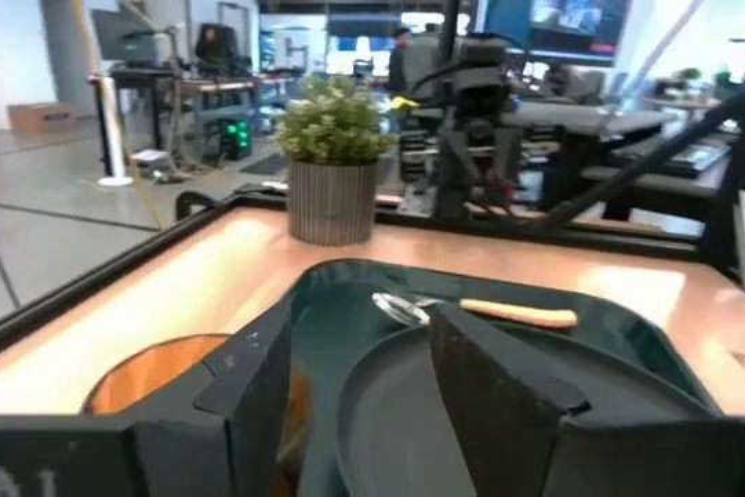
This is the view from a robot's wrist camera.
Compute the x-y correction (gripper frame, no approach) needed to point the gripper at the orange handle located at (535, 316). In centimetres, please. 22.0 centimetres right, 16.7 centimetres down
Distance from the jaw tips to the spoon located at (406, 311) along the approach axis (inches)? 12.7 inches
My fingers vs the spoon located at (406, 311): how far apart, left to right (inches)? 3.2 inches right
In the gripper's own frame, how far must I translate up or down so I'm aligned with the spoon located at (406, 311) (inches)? 6.4 inches down
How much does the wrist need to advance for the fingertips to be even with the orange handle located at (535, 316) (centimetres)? 32.2 centimetres
